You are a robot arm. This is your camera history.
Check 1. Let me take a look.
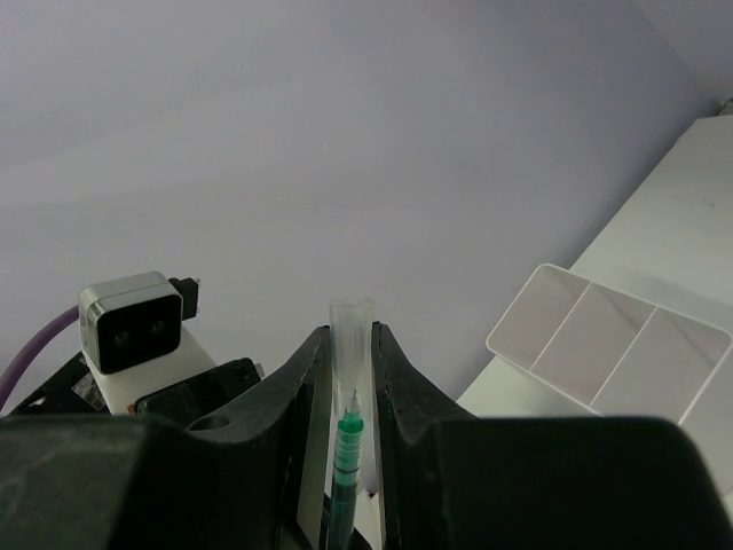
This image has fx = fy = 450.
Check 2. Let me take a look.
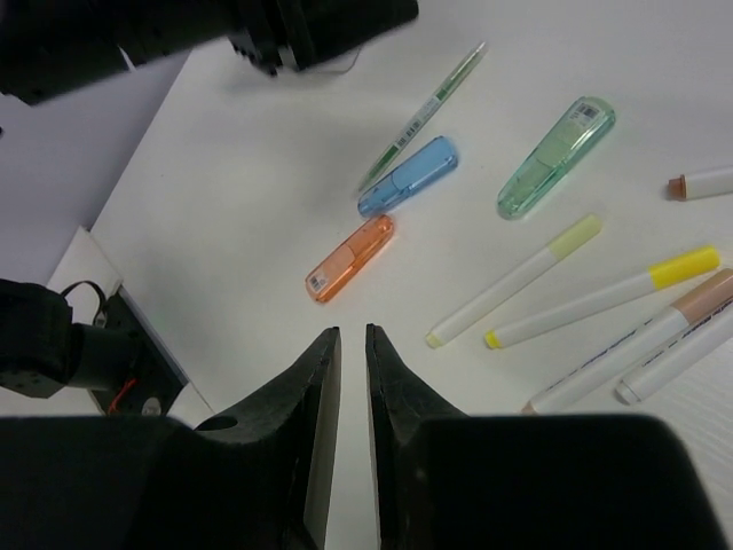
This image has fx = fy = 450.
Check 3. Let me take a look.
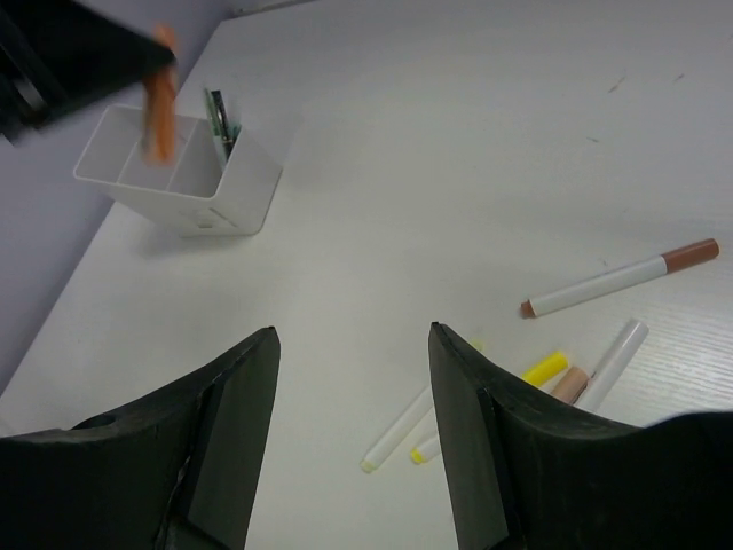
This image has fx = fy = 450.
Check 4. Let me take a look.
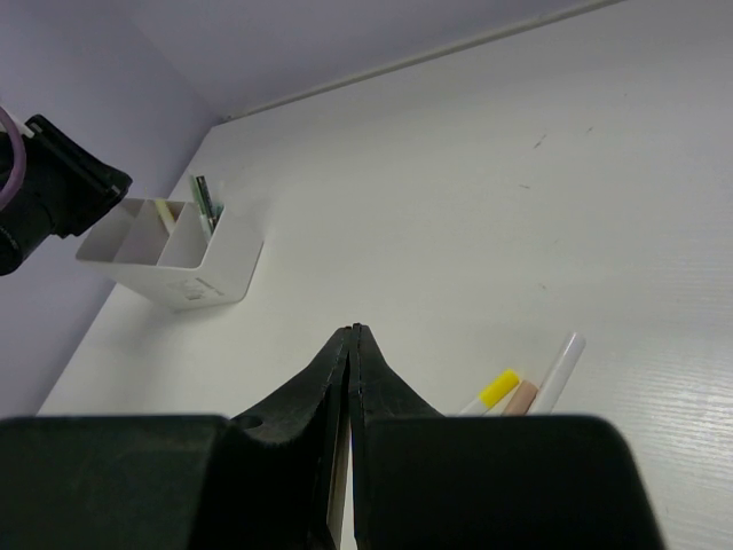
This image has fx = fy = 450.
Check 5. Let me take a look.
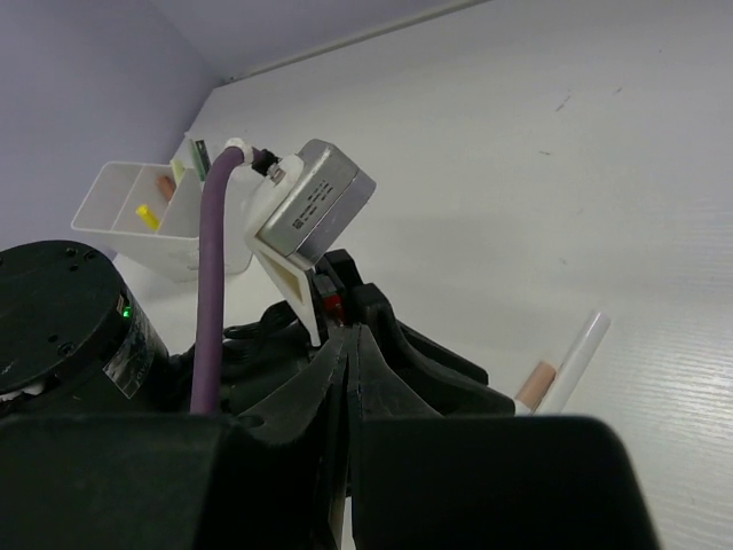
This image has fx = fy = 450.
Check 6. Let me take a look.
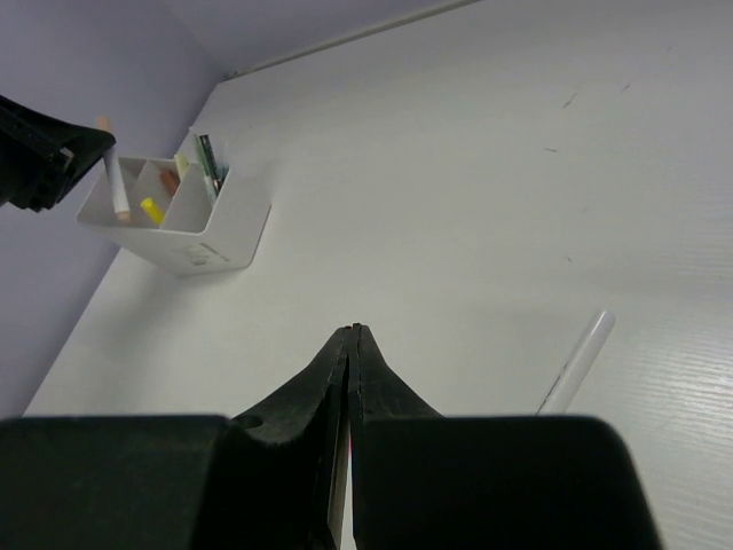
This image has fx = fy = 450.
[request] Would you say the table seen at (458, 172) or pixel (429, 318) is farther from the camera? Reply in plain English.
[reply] It's the table seen at (458, 172).
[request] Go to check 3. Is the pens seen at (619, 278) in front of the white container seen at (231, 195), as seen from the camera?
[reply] yes
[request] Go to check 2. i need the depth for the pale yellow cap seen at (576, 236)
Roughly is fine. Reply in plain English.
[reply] About 26 centimetres.
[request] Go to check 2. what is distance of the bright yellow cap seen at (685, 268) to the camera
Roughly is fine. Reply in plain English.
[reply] The camera is 22 centimetres from the bright yellow cap seen at (685, 268).
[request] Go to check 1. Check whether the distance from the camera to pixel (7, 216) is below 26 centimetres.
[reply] no
